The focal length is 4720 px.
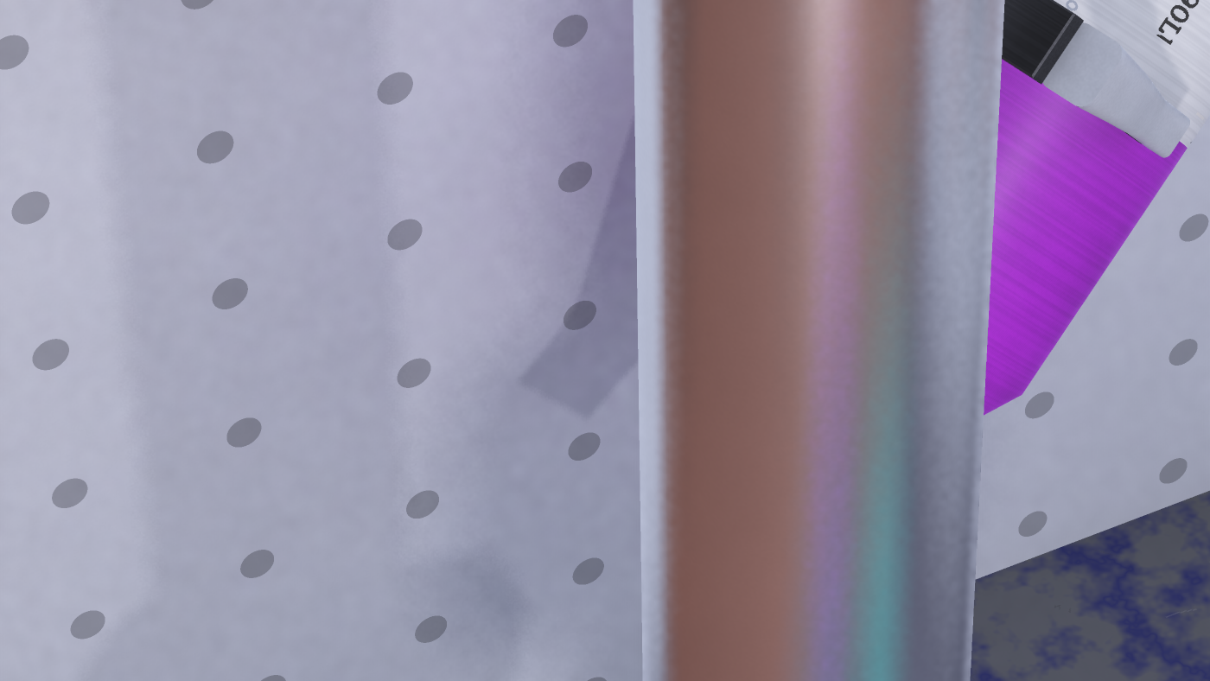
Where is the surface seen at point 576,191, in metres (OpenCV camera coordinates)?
(-0.008, -0.041, 1.306)

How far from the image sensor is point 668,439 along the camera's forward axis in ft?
2.961

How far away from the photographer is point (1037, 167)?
1198 mm

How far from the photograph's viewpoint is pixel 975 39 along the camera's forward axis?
2.749ft

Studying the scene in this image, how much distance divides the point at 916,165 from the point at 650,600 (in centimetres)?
13.7

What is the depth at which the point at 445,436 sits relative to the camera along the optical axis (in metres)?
1.343

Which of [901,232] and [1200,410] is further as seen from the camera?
[1200,410]

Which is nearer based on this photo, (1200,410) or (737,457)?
(737,457)

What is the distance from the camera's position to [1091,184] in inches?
47.43

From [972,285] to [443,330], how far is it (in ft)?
1.477

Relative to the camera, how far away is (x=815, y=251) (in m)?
0.852

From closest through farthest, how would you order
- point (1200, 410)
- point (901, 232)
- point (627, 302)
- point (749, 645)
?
point (901, 232) → point (749, 645) → point (627, 302) → point (1200, 410)

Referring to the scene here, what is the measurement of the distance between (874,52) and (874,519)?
0.113 metres

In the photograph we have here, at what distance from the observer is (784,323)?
2.839 feet

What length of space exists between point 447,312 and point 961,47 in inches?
19.35

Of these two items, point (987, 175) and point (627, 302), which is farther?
point (627, 302)

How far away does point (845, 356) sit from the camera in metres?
0.870

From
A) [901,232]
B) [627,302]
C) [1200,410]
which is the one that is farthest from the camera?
[1200,410]

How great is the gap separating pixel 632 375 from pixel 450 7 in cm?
16.3

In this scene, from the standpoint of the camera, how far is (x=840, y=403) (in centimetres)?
87.8

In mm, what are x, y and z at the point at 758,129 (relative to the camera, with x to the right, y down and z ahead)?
(27, -37, 837)

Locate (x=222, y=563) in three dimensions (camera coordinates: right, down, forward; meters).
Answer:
(-0.108, 0.063, 1.333)
